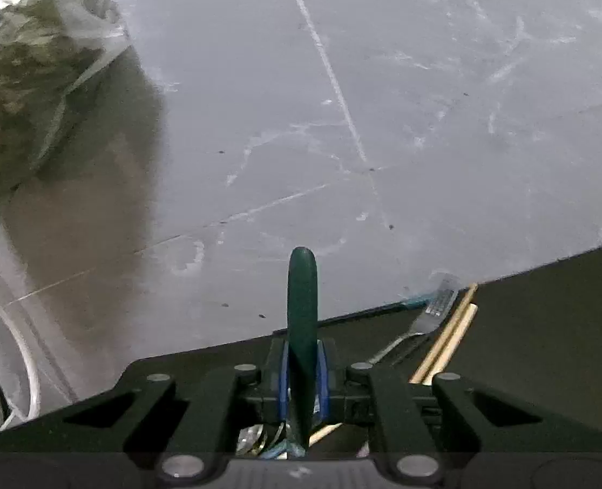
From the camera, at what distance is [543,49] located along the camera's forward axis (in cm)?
25.2

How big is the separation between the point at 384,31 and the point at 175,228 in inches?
10.33

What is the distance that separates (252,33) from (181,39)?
62 mm

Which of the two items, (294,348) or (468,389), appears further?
(294,348)

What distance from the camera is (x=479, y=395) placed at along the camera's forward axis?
0.079 m

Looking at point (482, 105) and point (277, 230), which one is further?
point (277, 230)

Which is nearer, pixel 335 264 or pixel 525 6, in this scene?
pixel 525 6

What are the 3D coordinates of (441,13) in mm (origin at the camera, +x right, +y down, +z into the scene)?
(107, -177, 257)

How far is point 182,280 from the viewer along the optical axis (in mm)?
413

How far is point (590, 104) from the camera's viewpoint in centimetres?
26.2

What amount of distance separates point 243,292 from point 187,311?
7.6 centimetres

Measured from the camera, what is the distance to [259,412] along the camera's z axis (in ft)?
0.298

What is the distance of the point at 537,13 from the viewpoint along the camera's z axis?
0.784ft

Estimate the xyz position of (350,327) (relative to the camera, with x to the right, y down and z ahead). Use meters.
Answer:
(0.048, 0.080, 0.385)

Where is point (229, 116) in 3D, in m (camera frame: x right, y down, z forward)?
(-0.060, -0.107, 0.324)

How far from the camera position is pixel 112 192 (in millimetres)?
375

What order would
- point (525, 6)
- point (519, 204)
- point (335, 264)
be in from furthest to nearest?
point (335, 264) > point (519, 204) > point (525, 6)

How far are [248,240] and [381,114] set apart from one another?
0.168m

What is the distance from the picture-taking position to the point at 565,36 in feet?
0.793

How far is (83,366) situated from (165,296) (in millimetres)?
239

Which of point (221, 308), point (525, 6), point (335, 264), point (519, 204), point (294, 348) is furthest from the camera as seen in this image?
point (221, 308)

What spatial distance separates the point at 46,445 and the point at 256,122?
0.995ft

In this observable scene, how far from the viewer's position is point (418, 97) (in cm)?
29.3
